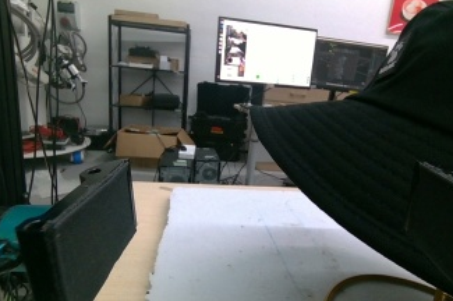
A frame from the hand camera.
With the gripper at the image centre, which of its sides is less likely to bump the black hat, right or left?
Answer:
left
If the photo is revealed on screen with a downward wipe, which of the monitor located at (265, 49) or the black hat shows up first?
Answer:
the monitor
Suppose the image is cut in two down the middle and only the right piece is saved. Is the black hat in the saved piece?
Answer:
yes
